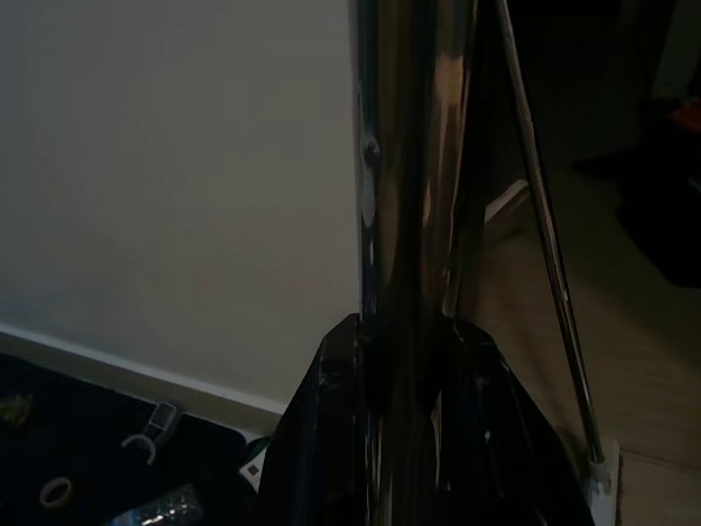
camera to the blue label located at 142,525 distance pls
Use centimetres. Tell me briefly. Around 75.3cm.
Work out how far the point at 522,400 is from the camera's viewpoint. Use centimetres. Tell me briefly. I'd say 7.6cm.
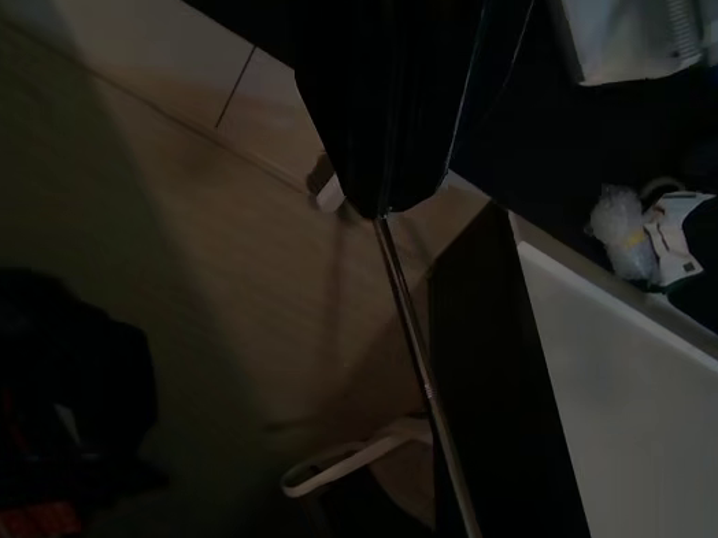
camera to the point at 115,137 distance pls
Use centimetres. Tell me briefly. Around 82.8cm.
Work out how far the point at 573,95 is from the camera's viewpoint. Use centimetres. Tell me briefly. I'd say 73.2cm.
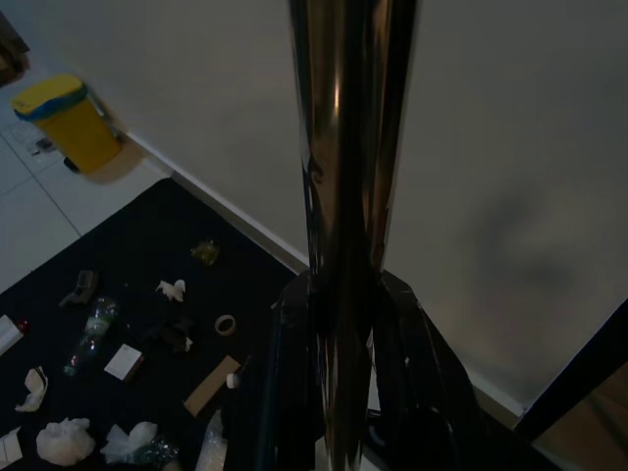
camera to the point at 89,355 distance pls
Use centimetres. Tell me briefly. Around 86.8cm.
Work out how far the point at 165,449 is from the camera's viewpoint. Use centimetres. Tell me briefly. I'd say 71.7cm.
